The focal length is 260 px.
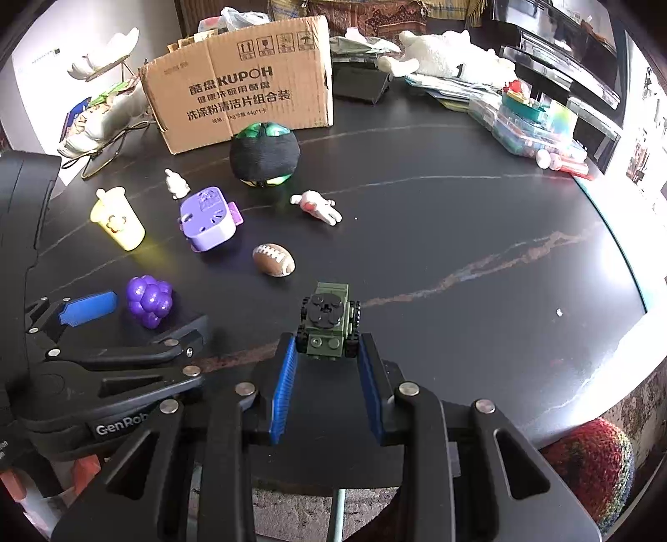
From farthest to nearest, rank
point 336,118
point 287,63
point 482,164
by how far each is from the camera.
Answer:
point 336,118 → point 482,164 → point 287,63

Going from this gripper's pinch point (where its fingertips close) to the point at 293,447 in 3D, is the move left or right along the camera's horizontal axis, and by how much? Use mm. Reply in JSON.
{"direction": "left", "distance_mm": 19}

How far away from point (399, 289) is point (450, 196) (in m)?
0.113

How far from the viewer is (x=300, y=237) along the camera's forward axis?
0.190m

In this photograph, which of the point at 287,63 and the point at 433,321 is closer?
the point at 433,321

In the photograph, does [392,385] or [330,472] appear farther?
[330,472]

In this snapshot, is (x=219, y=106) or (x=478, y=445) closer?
(x=478, y=445)

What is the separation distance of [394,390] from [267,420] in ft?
0.131

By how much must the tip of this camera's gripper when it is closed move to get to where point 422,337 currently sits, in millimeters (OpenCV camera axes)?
(56, 3, 12)

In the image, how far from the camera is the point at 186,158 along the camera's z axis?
28.8cm

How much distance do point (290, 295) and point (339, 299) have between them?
0.197 feet

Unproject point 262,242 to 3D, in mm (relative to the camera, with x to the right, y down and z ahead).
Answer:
(-49, -22, 190)

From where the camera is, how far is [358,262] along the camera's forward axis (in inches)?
6.84

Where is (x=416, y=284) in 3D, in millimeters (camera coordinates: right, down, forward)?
(59, 8, 161)

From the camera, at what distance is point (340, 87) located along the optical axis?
35.6 cm

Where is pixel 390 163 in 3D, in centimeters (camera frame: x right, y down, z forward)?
(6.5, -10.9, 23.7)

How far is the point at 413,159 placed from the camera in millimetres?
241

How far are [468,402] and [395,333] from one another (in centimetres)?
6.3

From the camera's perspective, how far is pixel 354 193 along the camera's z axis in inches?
8.41

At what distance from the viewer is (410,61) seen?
0.345m

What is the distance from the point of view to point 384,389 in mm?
73

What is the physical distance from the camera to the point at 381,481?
0.321ft

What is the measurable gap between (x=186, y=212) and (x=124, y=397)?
156 millimetres

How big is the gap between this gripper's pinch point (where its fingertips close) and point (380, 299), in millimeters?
47

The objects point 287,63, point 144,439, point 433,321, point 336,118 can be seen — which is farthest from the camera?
point 336,118

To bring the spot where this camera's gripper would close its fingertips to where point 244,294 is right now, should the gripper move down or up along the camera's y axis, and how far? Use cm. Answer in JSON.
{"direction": "up", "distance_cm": 2.1}

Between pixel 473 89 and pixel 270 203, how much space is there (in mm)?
454
